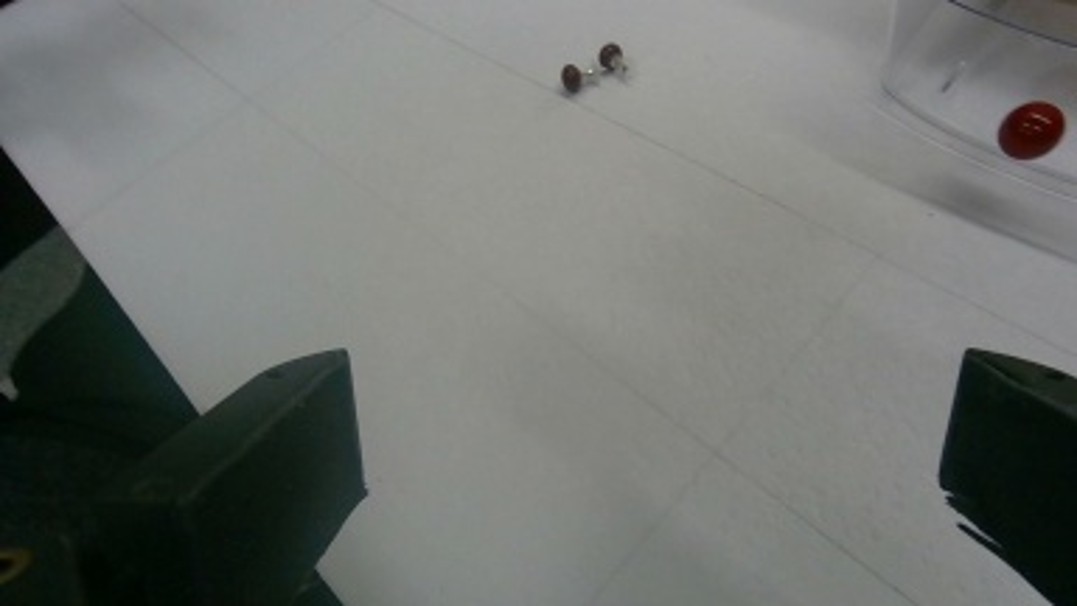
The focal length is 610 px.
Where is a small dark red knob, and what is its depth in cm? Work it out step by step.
Pixel: (1030, 130)
Endpoints: (1012, 112), (1050, 149)
Span in the image = sqrt((1050 - 1012)**2 + (149 - 112)**2) = 53 px
Physical span ~ 1.6 cm
Depth = focal length * physical span / span in the image = 610 * 1.6 / 53 = 18.4 cm
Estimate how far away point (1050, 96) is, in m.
0.23
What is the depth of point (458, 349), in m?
0.22
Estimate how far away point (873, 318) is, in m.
0.20
